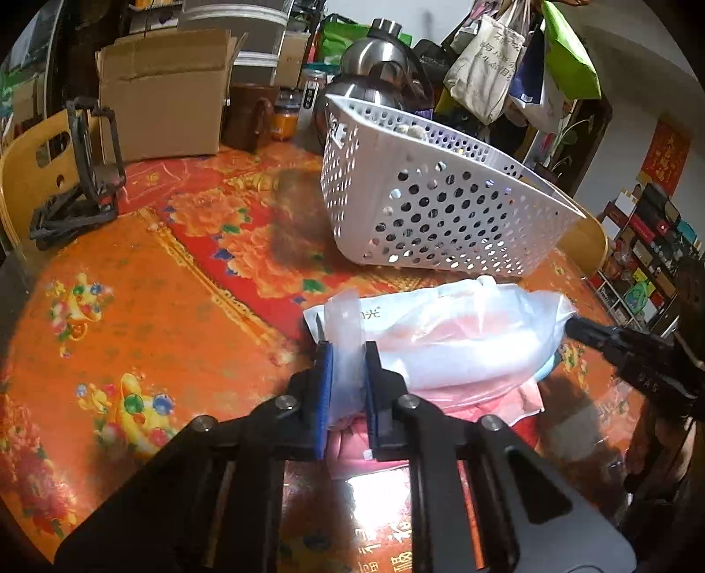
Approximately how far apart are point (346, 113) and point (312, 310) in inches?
5.65

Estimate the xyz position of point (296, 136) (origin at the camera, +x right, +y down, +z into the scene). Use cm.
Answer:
(-10.0, -29.0, 49.6)

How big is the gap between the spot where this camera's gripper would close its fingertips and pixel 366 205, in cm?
10.5

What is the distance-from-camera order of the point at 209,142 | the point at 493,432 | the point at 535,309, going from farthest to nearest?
the point at 209,142
the point at 535,309
the point at 493,432

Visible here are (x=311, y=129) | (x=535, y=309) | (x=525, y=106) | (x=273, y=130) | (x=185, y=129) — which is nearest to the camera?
(x=535, y=309)

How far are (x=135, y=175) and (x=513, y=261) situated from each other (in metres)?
0.494

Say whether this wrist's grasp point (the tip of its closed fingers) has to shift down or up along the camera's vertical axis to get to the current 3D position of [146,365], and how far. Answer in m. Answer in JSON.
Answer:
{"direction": "down", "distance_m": 0.019}

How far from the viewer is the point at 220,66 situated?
0.830 ft

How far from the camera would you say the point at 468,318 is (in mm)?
160

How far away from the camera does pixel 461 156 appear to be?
15.6 centimetres

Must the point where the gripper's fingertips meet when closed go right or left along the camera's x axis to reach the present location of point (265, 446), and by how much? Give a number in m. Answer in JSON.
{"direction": "left", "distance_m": 0.021}

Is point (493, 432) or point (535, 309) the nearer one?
point (493, 432)

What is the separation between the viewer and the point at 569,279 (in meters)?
0.378

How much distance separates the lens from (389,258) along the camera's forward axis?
9.12 inches

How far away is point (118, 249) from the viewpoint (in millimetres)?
180

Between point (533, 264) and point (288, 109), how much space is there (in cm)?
46.7

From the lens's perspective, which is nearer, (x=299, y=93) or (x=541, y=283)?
(x=541, y=283)

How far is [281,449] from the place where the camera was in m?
0.061

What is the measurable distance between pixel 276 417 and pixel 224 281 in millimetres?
146

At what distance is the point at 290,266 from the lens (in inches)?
8.78

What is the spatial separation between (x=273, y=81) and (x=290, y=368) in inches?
22.87

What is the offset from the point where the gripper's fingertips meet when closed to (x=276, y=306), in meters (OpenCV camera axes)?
(-0.049, -0.015, 0.059)

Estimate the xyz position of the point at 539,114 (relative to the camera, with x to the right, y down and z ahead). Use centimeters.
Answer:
(64.8, -54.5, 59.9)

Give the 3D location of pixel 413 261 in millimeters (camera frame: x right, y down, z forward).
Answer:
(61, -15, 237)

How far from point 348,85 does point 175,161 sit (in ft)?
0.984

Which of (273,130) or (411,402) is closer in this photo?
(411,402)

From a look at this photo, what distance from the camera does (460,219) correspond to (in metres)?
0.198
